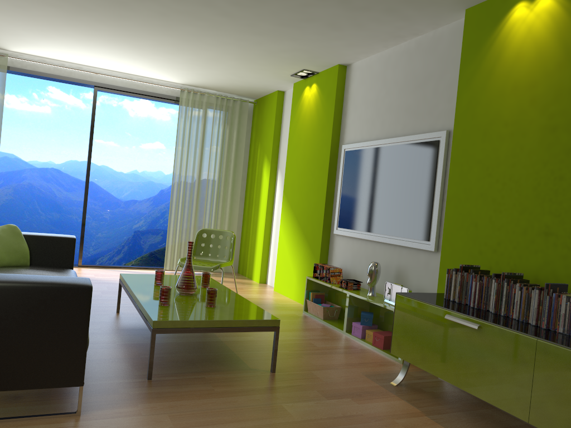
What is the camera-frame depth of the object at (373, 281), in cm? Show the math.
Edges: (375, 261), (371, 296)
Real size parallel to the image plane ≈ 30.5 cm
Size in pixels = sqrt((375 - 371)^2 + (296 - 261)^2) = 35 px
Focal length ≈ 490 px
Depth = focal length * real size / size in pixels = 490 * 30.5 / 35 = 427.0 cm
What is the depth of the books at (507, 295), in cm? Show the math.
Edges: (512, 272), (509, 316)
Real size parallel to the image plane ≈ 25.3 cm
Size in pixels = sqrt((512 - 509)^2 + (316 - 272)^2) = 44 px
Depth = focal length * real size / size in pixels = 490 * 25.3 / 44 = 281.8 cm
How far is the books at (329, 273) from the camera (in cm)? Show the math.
Edges: (313, 270), (342, 277)
Real size parallel to the image plane ≈ 30.1 cm
Size in pixels = sqrt((342 - 313)^2 + (277 - 270)^2) = 30 px
Depth = focal length * real size / size in pixels = 490 * 30.1 / 30 = 491.6 cm
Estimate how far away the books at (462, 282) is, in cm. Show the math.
Edges: (478, 265), (456, 301)
Real size parallel to the image plane ≈ 27.0 cm
Size in pixels = sqrt((478 - 456)^2 + (301 - 265)^2) = 42 px
Depth = focal length * real size / size in pixels = 490 * 27.0 / 42 = 315.0 cm
